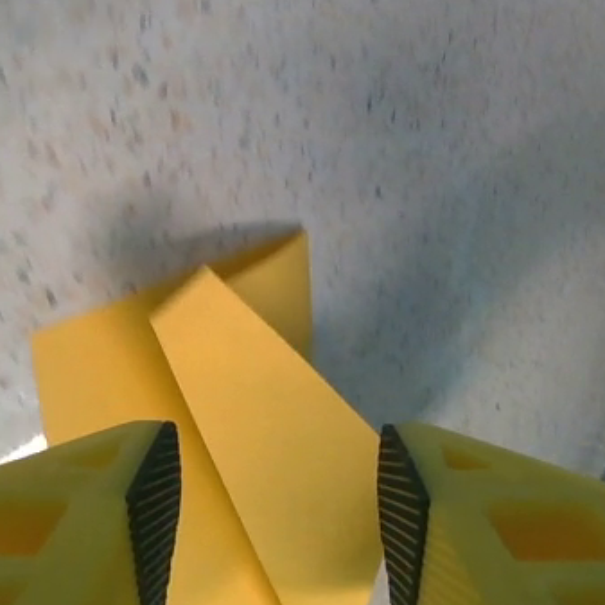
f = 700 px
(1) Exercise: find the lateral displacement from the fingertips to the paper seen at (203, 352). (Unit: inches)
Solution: Roughly 0.8 inches left.
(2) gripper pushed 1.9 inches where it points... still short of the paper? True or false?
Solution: True
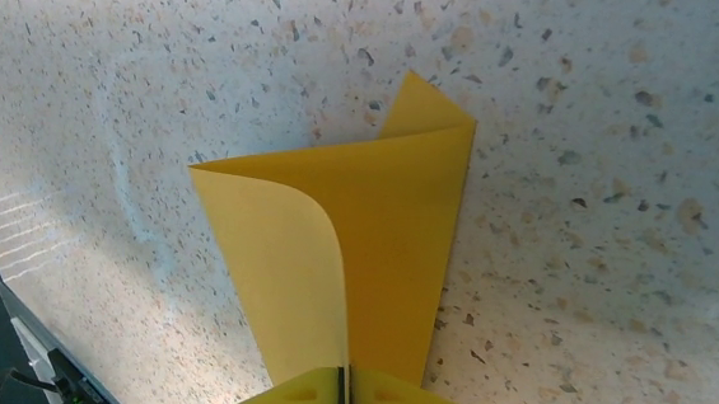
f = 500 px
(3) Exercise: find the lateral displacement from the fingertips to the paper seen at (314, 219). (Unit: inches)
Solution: Roughly 0.3 inches left.
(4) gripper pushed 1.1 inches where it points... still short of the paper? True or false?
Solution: True
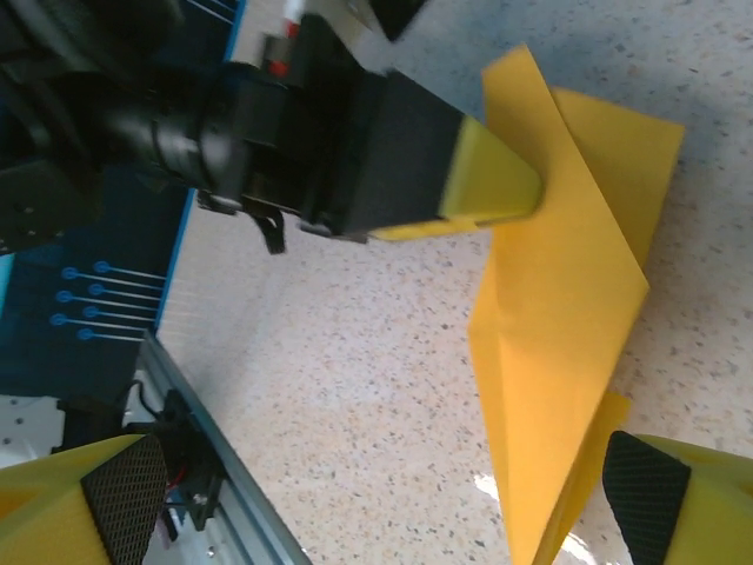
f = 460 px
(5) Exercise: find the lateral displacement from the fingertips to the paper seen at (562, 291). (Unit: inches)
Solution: Roughly 2.5 inches right.
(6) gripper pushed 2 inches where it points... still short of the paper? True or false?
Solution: True
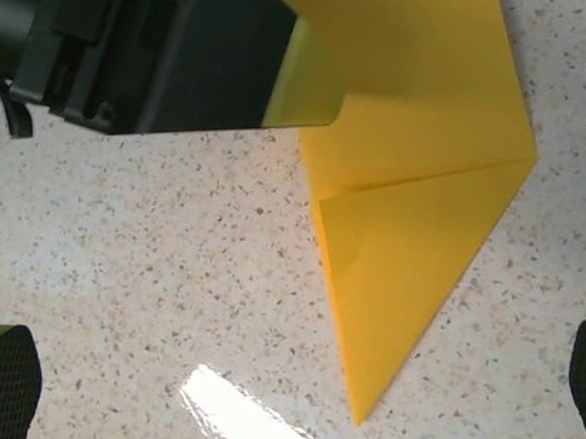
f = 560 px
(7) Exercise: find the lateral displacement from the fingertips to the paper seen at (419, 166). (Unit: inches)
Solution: Roughly 2.0 inches right.
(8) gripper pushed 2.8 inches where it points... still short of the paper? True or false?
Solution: True
